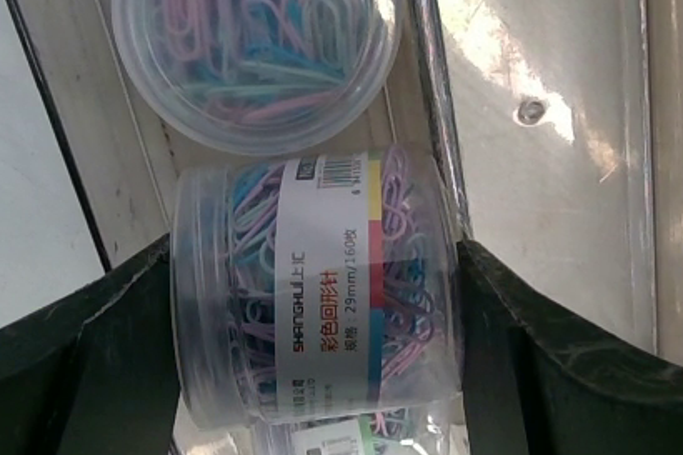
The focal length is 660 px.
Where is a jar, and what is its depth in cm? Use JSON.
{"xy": [315, 264], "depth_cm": 12.1}
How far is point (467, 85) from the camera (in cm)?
19.9
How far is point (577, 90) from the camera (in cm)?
20.3
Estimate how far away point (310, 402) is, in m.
0.127
